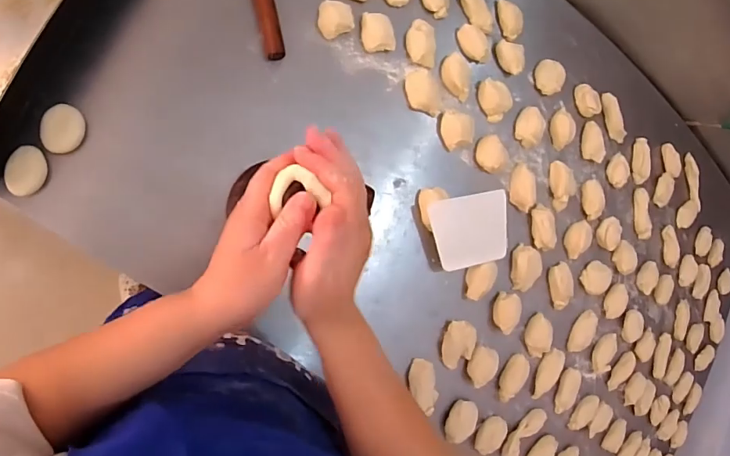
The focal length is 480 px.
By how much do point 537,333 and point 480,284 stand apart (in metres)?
0.135

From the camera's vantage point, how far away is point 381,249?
0.656 metres

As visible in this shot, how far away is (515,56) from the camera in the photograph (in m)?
0.694

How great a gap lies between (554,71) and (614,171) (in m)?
0.199

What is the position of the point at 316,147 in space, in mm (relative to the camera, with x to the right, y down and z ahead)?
(-35, -61, 358)

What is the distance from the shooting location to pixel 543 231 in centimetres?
70.6

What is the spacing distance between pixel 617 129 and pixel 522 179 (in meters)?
0.269

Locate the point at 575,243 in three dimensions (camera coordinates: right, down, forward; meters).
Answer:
(0.347, 0.023, 0.727)

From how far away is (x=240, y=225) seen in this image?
0.335m

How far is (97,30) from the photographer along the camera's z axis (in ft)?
1.784

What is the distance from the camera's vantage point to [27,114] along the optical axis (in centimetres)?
48.5

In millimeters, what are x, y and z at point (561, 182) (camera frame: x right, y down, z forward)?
(320, -70, 722)

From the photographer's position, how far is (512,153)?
72.4 cm

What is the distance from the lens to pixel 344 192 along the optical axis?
0.340 metres

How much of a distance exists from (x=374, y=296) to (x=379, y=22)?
1.247ft

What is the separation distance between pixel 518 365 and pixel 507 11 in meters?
0.551

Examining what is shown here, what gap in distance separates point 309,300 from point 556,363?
1.753ft

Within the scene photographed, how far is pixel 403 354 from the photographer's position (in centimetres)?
65.7
